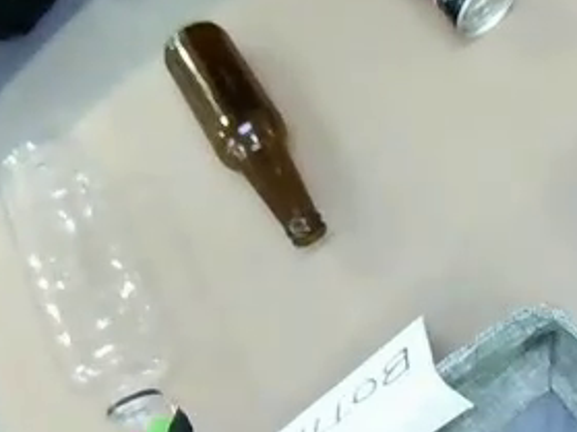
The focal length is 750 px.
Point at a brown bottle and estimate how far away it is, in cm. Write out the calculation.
Location: (243, 122)
Endpoints: (216, 154), (280, 117)
Size in pixels = √((280 - 216)² + (154 - 117)²) = 74 px
True size ≈ 5.2 cm
Distance = focal length · true size / size in pixels = 750 · 5.2 / 74 = 52.7 cm
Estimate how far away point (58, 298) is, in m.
0.55
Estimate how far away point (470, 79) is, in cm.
51.1
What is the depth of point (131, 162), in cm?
59.4
